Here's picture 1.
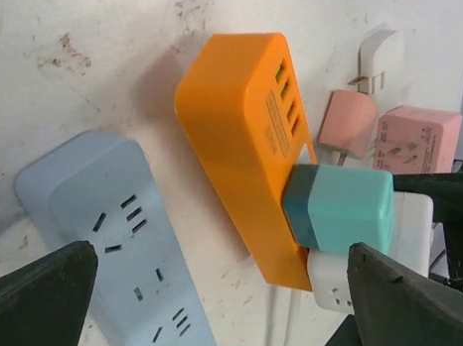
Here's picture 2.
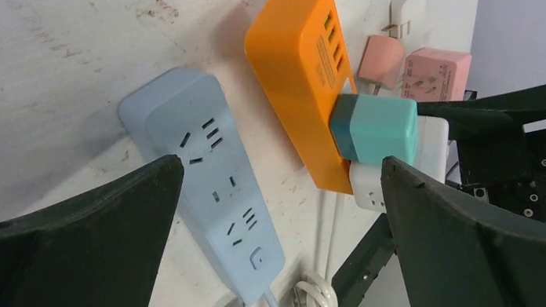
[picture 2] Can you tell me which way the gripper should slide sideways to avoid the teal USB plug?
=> left
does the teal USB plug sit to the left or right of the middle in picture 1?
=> right
